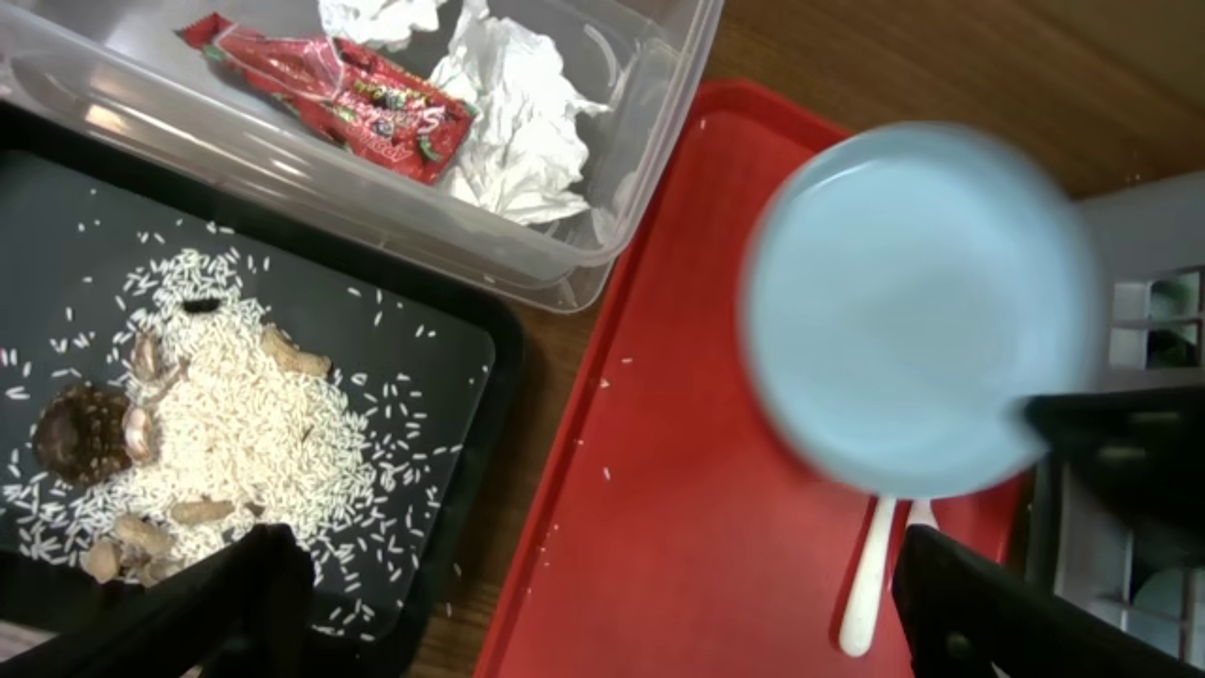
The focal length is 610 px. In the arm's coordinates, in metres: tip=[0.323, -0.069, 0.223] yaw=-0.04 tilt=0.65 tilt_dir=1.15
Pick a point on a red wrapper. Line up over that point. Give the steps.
Red wrapper: at (362, 102)
Going straight down, the gripper lands at: (481, 467)
Error right in the image ≈ -0.066 m
Error up in the image ≈ 0.177 m
Image right, in the arm's axes = (cos(yaw), sin(yaw)) = (cos(-0.04), sin(-0.04)) = (0.999, -0.040)
Image up, in the arm's axes = (-sin(yaw), cos(yaw)) = (0.040, 0.999)
Move = error right × image right + error up × image up = -0.066 × (0.999, -0.040) + 0.177 × (0.040, 0.999) = (-0.059, 0.179) m
Target = tip + move = (0.323, -0.069) + (-0.059, 0.179) = (0.264, 0.110) m
Distance to move = √((-0.059)² + 0.179²) = 0.188 m
Already lined up (within 0.02 m)? 0.188 ≥ 0.02, so no
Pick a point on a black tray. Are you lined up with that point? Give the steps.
Black tray: at (72, 181)
Going straight down, the gripper lands at: (481, 467)
Error right in the image ≈ -0.191 m
Error up in the image ≈ 0.130 m
Image right, in the arm's axes = (cos(yaw), sin(yaw)) = (cos(-0.04), sin(-0.04)) = (0.999, -0.040)
Image up, in the arm's axes = (-sin(yaw), cos(yaw)) = (0.040, 0.999)
Move = error right × image right + error up × image up = -0.191 × (0.999, -0.040) + 0.130 × (0.040, 0.999) = (-0.186, 0.138) m
Target = tip + move = (0.323, -0.069) + (-0.186, 0.138) = (0.137, 0.069) m
Distance to move = √((-0.186)² + 0.138²) = 0.232 m
Lined up (within 0.02 m)? 0.232 ≥ 0.02, so no
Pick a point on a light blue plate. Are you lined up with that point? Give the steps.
Light blue plate: at (923, 290)
Going straight down, the gripper lands at: (481, 467)
Error right in the image ≈ 0.235 m
Error up in the image ≈ 0.097 m
Image right, in the arm's axes = (cos(yaw), sin(yaw)) = (cos(-0.04), sin(-0.04)) = (0.999, -0.040)
Image up, in the arm's axes = (-sin(yaw), cos(yaw)) = (0.040, 0.999)
Move = error right × image right + error up × image up = 0.235 × (0.999, -0.040) + 0.097 × (0.040, 0.999) = (0.239, 0.088) m
Target = tip + move = (0.323, -0.069) + (0.239, 0.088) = (0.562, 0.019) m
Distance to move = √(0.239² + 0.088²) = 0.255 m
Lined up (within 0.02 m)? 0.255 ≥ 0.02, so no
